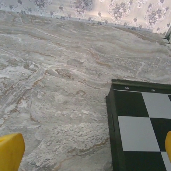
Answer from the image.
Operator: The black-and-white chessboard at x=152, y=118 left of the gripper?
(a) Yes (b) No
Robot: b
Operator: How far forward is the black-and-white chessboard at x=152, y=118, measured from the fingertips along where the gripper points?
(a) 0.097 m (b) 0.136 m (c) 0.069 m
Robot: c
